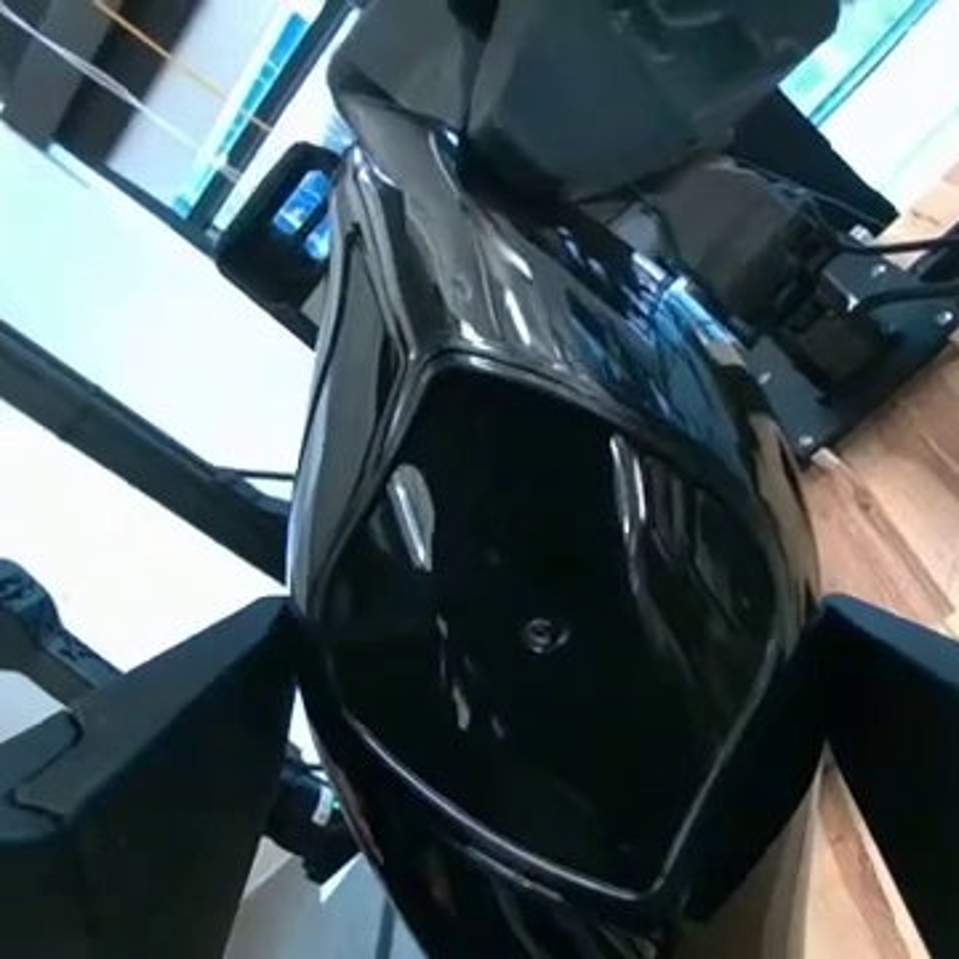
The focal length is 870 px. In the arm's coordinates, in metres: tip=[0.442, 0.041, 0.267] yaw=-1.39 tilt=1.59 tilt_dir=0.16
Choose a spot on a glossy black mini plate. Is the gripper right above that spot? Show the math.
Glossy black mini plate: at (536, 534)
Spot straight below the gripper: (568, 626)
Error right in the image ≈ 0.011 m (measured in the arm's xy plane; from this camera angle, the point appears left of the landing spot)
Error up in the image ≈ -0.015 m (measured in the arm's xy plane; from this camera angle, the point appears above the landing spot)
Image right, in the arm's axes = (cos(yaw), sin(yaw)) = (cos(-1.39), sin(-1.39)) = (0.180, -0.984)
Image up, in the arm's axes = (-sin(yaw), cos(yaw)) = (0.984, 0.180)
Move = error right × image right + error up × image up = 0.011 × (0.180, -0.984) + (-0.015) × (0.984, 0.180) = (-0.013, -0.014) m
Goal = tip + move = (0.442, 0.041) + (-0.013, -0.014) = (0.429, 0.027) m
Distance to move = √((-0.013)² + (-0.014)²) = 0.019 m
Lined up (within 0.02 m)? 0.019 < 0.02, so yes
